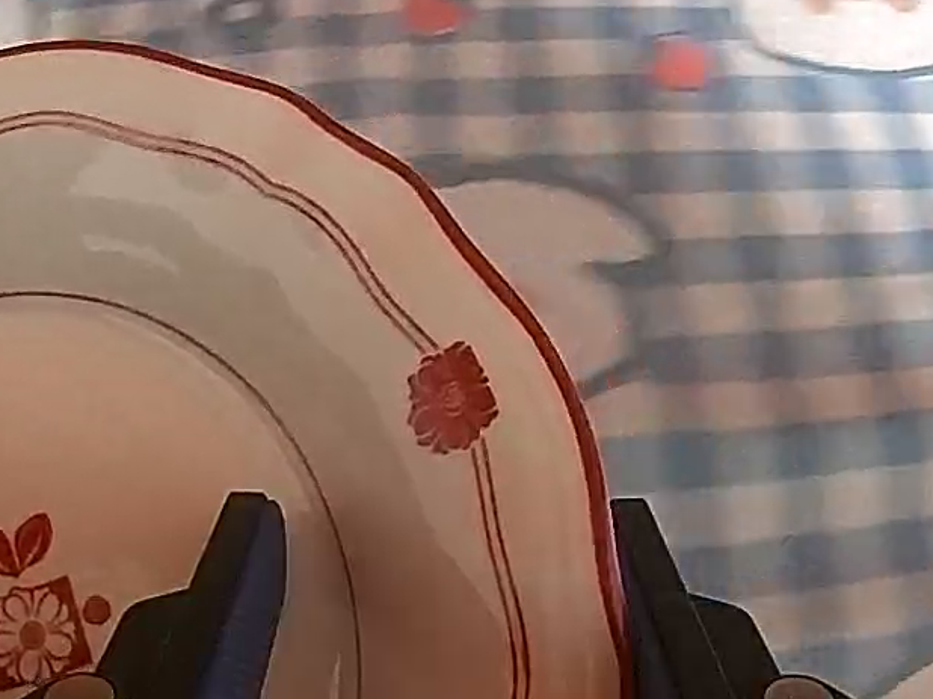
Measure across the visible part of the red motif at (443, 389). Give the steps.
True size: about 1.3 cm
Endpoints: (429, 355), (468, 446)
Size in pixels = sqrt((468 - 429)^2 + (446 - 355)^2) = 99 px
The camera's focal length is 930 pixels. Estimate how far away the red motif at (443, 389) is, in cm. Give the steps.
Distance = focal length * true size / size in pixels = 930 * 1.3 / 99 = 12.2 cm
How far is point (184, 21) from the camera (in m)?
0.290
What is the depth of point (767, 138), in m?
0.262
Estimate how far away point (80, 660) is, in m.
0.128
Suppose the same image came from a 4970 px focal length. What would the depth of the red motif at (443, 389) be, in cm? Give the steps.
Distance = focal length * true size / size in pixels = 4970 * 1.3 / 99 = 65.3 cm
